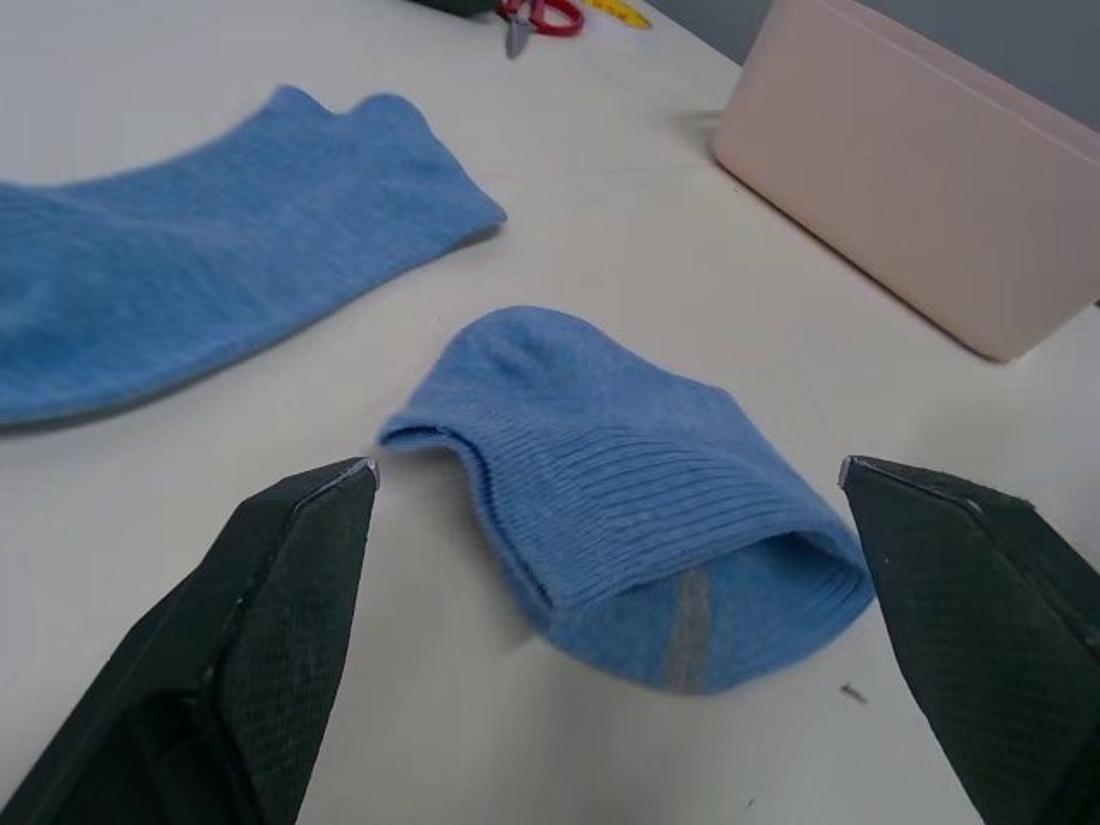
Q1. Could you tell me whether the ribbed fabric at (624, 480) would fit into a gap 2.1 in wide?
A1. No

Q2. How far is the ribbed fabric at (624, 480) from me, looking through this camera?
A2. Maybe 0.163 m.

